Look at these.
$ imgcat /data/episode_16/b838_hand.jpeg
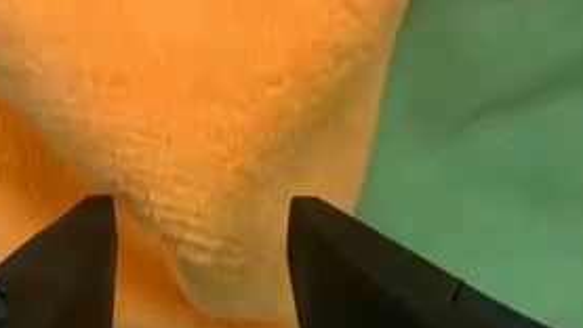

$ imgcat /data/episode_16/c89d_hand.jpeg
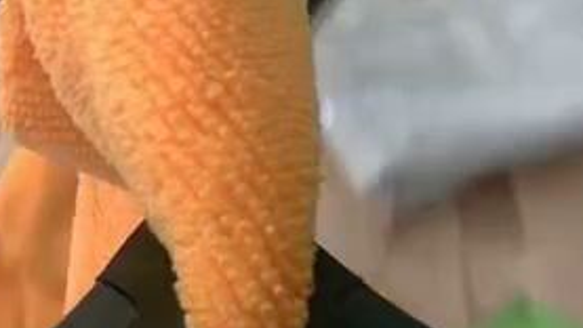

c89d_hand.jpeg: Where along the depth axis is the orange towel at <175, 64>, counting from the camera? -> 8 centimetres
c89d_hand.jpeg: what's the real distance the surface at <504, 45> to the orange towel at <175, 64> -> 52 centimetres
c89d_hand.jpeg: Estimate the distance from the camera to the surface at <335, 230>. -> 49 centimetres
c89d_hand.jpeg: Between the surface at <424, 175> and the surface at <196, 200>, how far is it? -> 42 centimetres
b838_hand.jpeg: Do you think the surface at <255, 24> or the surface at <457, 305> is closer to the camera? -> The surface at <457, 305>
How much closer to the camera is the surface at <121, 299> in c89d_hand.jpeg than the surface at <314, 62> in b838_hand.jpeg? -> 5 centimetres
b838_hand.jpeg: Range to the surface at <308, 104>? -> 12 centimetres
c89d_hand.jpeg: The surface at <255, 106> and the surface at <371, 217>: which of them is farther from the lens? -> The surface at <371, 217>
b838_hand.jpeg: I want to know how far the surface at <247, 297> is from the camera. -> 13 centimetres
